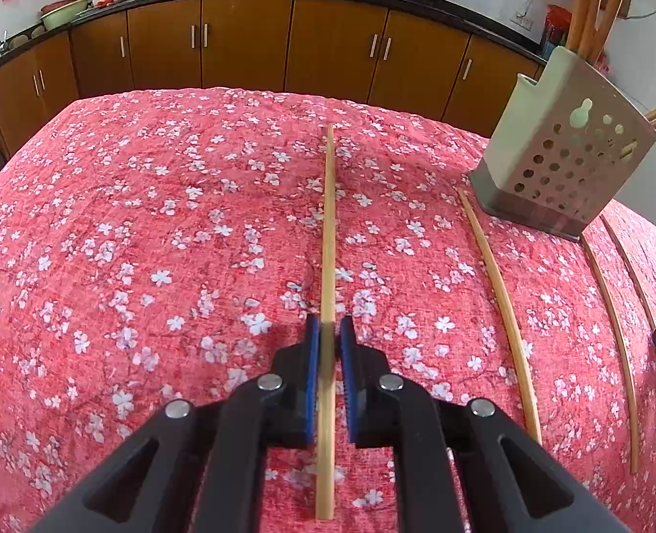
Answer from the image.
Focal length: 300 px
Question: If you stretched a string from the spot at (303, 497) straight to the spot at (291, 414), how long would it be in inches? Use a full sentence.
Answer: Taking depth into account, the spot at (303, 497) and the spot at (291, 414) are 2.1 inches apart.

Question: distance camera the spot at (179, 261)
Give it in inches. Use a full sentence.
Answer: From the viewpoint of this photo, the spot at (179, 261) is 5.5 inches away.

Question: Is the spot at (337, 53) set back farther from the camera than the spot at (303, 497)? Yes or no?
Answer: Yes.

Question: How far is the spot at (229, 59) from where the picture was taken in inches? Use a full sentence.
Answer: The z-distance from the camera to the spot at (229, 59) is 38.5 inches.

Question: Compute the depth of the spot at (406, 123) in camera coordinates. Give it in inches. Use a full sentence.
Answer: The spot at (406, 123) lies at roughly 10.7 inches from the camera.

Question: Tell me how far it is between the spot at (394, 420) and the spot at (229, 59). Give it in inches. Use a full sentence.
Answer: The 3D distance between the spot at (394, 420) and the spot at (229, 59) comes to 53.2 inches.

Question: Estimate the camera's range to the spot at (291, 414). Give it in inches. Use a full sentence.
Answer: Looking through the camera, the spot at (291, 414) is about 2.7 inches away.

